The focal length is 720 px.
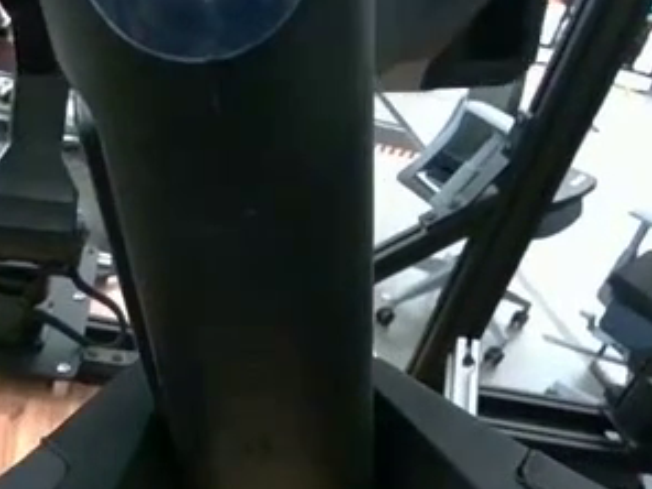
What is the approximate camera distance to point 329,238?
2.74 inches

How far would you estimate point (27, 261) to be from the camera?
0.523m

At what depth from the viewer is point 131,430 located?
75 mm

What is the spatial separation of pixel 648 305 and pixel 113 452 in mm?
2113

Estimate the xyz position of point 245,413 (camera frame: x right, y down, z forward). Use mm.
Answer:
(-9, 18, 76)

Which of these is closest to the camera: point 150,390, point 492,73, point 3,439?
point 150,390

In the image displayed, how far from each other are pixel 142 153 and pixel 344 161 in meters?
0.019

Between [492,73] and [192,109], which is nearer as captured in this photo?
[192,109]

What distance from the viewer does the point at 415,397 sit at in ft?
0.303

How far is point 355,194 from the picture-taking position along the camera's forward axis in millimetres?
70

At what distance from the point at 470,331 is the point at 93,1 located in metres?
0.595

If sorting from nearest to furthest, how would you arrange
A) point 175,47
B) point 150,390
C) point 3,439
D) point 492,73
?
point 175,47 → point 150,390 → point 492,73 → point 3,439

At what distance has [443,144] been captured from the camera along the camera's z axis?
257.6cm

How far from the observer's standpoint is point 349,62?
0.063 meters

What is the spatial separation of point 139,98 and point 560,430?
0.746 m

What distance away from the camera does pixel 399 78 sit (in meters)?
0.170

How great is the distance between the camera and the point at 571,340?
2.731 metres

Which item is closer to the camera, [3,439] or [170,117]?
[170,117]

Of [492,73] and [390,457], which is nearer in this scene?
[390,457]

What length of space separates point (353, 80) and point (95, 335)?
1.927ft

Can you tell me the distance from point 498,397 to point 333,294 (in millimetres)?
695

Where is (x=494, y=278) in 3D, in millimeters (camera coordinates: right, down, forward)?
(133, 28, 607)

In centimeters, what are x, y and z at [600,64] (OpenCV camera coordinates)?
(18.6, -12.4, 53.4)
